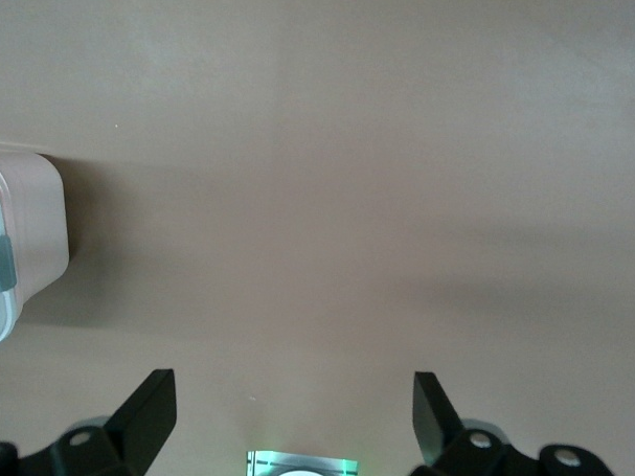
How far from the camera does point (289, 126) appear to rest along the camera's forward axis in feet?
1.810

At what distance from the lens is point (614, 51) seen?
1.633 feet

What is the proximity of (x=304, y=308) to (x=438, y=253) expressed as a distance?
0.217 meters

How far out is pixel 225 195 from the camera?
1.920 ft

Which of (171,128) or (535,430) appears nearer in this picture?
(171,128)

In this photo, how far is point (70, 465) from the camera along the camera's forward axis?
0.099 metres

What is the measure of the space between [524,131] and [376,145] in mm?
199

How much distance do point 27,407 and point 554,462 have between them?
2.864 feet

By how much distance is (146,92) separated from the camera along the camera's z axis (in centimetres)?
55.2

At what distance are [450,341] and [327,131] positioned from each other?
1.211ft

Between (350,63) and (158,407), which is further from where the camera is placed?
(350,63)

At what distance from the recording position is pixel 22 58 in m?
0.552

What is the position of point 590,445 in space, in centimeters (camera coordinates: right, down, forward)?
(45.2, 34.3, 65.7)

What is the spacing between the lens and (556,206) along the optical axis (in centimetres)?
55.6

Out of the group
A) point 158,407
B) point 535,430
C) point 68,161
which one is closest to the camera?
point 158,407

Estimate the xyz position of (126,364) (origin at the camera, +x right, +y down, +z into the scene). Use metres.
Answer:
(-0.318, 0.210, 0.677)

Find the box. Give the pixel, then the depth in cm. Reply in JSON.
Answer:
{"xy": [25, 233], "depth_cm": 50.0}

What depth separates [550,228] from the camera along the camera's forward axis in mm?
565
